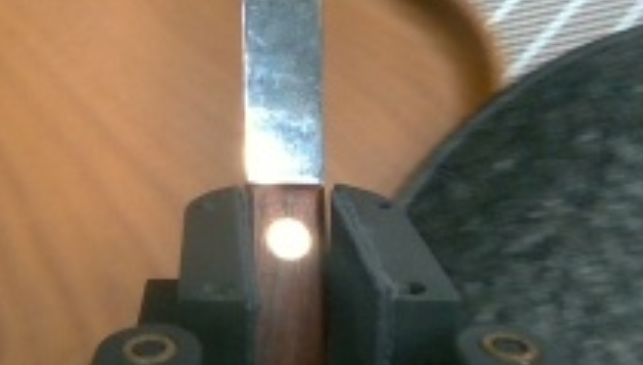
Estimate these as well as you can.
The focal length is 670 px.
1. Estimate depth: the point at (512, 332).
Around 7.7 centimetres.
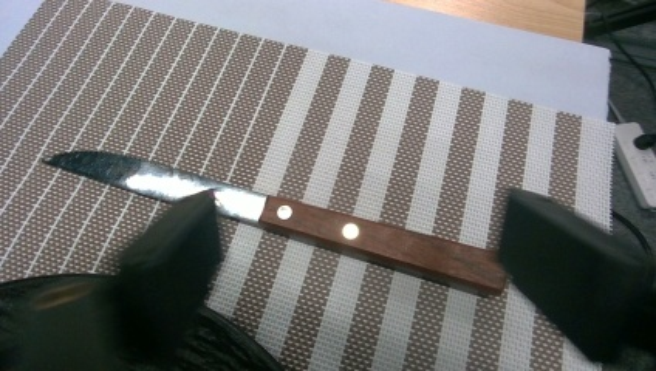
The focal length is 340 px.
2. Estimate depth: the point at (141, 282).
Around 6.0 centimetres.
